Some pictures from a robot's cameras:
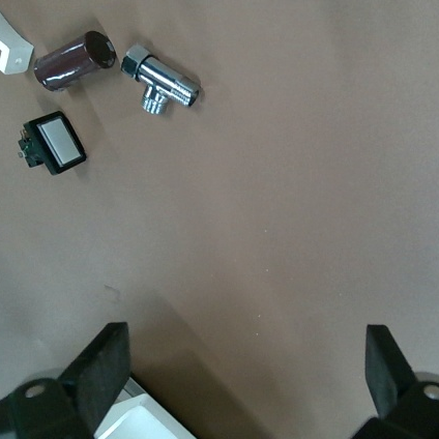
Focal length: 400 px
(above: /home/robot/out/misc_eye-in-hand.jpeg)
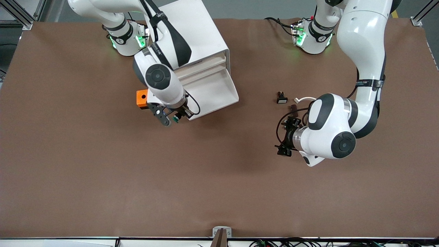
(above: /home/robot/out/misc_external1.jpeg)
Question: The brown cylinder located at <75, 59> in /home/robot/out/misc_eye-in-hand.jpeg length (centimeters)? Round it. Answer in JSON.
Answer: {"answer_cm": 7}

